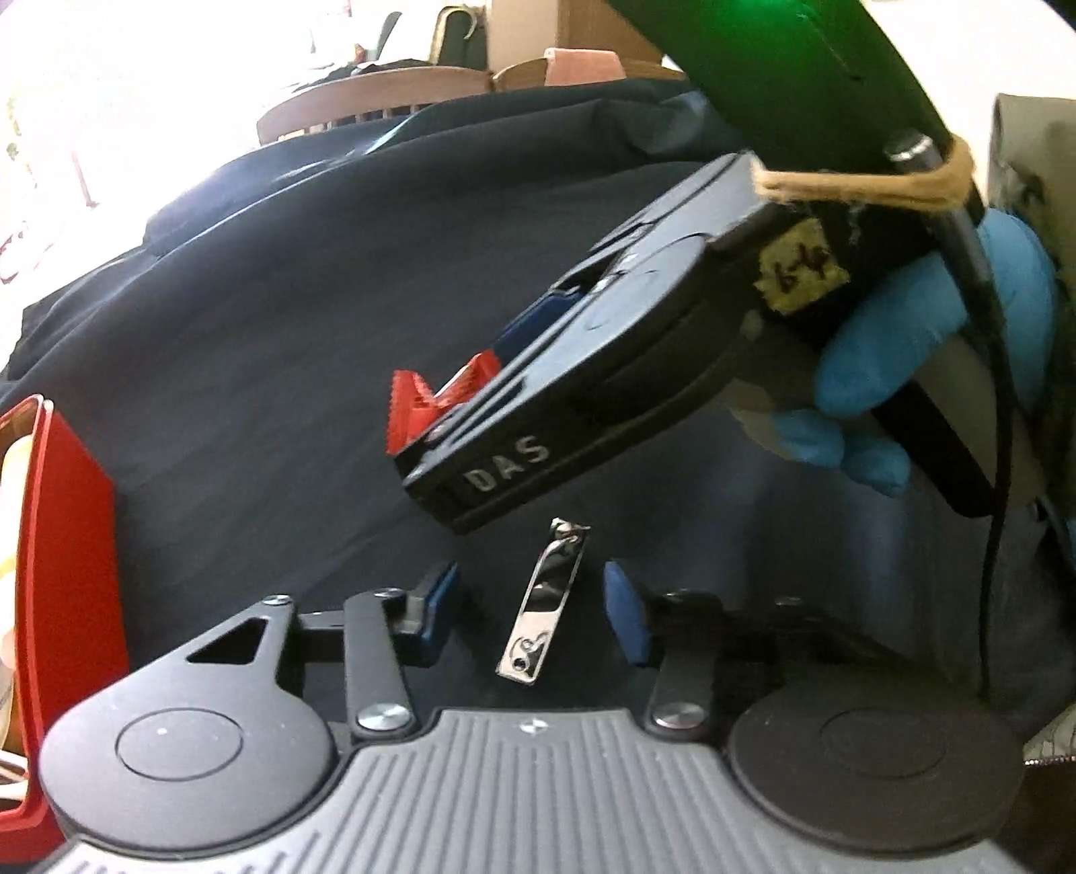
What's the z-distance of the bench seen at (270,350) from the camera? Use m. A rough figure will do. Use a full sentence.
Looking through the camera, the bench seen at (270,350) is about 0.24 m away.
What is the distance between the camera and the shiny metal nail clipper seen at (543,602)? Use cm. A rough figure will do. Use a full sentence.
The shiny metal nail clipper seen at (543,602) is at a depth of 16 cm.
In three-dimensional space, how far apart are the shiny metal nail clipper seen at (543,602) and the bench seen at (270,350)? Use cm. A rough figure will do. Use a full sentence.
From the shiny metal nail clipper seen at (543,602) to the bench seen at (270,350) it is 20 cm.
